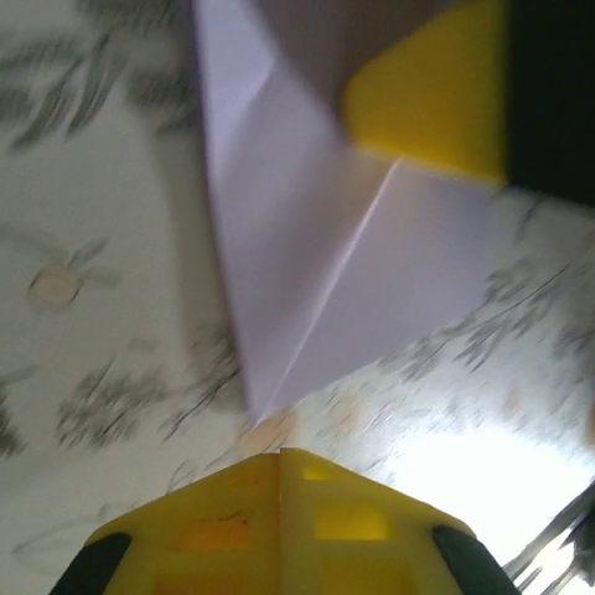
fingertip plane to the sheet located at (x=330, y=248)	4.6 cm
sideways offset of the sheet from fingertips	1.3 cm right
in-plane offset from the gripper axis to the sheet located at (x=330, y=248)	1.3 cm right, 3.0 cm up
